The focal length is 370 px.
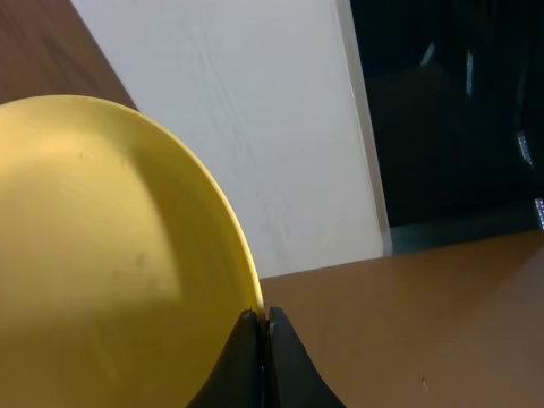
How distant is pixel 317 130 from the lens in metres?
0.66

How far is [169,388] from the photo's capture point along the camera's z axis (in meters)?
0.13

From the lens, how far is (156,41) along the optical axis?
1.764ft

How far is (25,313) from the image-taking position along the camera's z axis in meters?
0.14

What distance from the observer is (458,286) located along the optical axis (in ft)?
2.61

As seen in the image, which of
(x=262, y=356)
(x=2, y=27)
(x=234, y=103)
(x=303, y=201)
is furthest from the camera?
(x=303, y=201)

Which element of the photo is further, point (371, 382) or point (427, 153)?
point (427, 153)

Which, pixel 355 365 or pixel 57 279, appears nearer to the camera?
pixel 57 279

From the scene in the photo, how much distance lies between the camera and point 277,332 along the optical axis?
7.7cm

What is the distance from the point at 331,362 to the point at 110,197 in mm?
717

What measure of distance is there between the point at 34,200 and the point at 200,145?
1.763 ft

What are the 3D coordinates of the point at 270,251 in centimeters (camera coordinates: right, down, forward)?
(-0.5, 11.1, 86.9)

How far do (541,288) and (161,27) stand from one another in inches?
33.03

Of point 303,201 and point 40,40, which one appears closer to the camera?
point 40,40

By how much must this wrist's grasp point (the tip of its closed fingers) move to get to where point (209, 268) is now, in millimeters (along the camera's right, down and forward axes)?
(-17, -12, 35)

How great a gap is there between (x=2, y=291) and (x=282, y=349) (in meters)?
0.13

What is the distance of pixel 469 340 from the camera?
0.71m

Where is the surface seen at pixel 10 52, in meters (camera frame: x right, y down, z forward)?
(-0.290, -0.168, 0.388)

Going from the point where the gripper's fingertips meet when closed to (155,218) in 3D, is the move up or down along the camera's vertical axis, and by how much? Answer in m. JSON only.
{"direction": "up", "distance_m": 0.029}

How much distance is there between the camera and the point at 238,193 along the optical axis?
2.450 ft

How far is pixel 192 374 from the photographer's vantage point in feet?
0.42

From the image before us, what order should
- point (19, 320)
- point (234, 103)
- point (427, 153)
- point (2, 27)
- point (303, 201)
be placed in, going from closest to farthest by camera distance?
point (19, 320)
point (2, 27)
point (234, 103)
point (303, 201)
point (427, 153)

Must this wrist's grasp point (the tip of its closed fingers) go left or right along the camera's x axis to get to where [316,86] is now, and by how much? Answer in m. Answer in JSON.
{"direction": "right", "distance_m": 0.078}

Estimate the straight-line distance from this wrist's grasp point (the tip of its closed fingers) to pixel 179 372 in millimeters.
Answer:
51

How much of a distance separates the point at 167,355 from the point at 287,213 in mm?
667

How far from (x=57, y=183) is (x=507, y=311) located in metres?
0.83

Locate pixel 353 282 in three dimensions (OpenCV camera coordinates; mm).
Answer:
(189, 185, 875)
